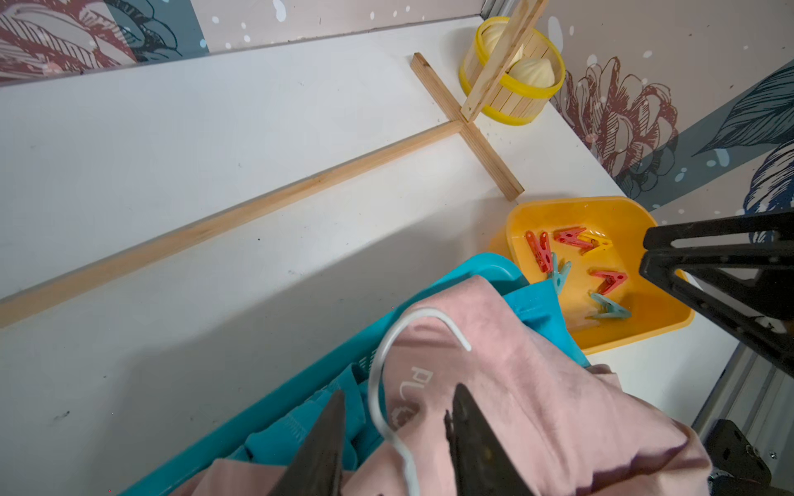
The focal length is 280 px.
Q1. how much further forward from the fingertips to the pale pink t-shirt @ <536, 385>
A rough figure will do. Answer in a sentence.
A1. That'd be 6 cm.

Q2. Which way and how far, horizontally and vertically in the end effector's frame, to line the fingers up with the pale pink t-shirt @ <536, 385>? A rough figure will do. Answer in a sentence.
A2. Move the gripper 9 cm right and 7 cm down.

